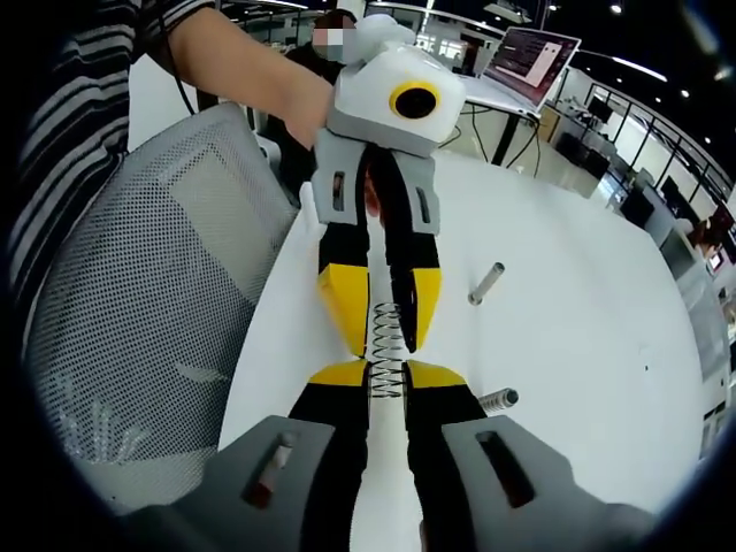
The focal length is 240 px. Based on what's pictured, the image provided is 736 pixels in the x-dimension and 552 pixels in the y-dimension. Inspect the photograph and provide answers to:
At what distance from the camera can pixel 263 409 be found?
15.4cm

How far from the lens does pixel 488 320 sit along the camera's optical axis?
0.240 m

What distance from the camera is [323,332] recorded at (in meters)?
0.210

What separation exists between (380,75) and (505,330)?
0.257 metres

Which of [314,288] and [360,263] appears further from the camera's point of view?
[314,288]

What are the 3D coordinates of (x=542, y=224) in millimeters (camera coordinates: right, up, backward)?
(313, 77, -388)

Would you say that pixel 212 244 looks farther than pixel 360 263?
Yes

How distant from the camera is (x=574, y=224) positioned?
0.419 m

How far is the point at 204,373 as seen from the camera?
16.2cm

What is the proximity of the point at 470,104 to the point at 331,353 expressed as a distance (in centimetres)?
52.4

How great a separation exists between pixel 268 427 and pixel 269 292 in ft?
0.633

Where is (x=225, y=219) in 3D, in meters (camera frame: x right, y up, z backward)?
(-0.152, 0.046, -0.207)

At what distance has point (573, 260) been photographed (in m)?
0.339

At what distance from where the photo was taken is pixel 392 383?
11.6cm

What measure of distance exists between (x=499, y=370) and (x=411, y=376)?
0.512 ft

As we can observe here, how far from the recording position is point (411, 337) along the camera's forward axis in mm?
128

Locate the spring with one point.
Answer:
(384, 343)

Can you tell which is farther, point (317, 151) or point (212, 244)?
point (212, 244)
